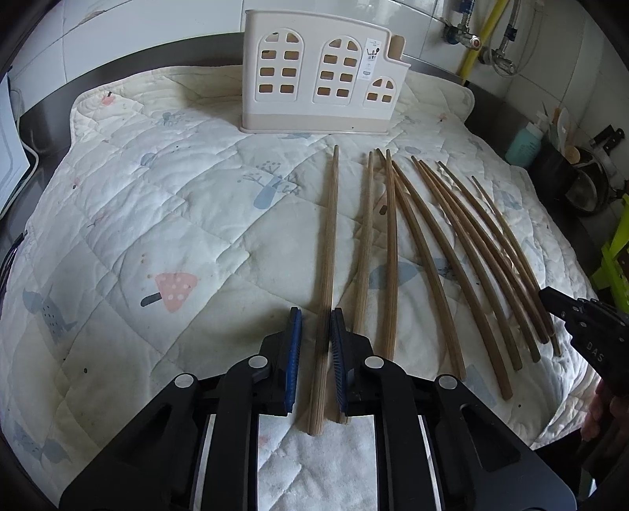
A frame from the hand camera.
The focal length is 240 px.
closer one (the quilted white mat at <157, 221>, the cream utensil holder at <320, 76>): the quilted white mat
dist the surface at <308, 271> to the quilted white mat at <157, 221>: 11.7 cm
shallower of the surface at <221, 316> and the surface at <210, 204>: the surface at <221, 316>
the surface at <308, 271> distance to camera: 14.5 cm
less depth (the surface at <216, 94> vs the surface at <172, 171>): the surface at <172, 171>
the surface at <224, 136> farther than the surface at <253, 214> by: 6.2 cm
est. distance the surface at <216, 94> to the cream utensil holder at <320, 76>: 18.3 cm
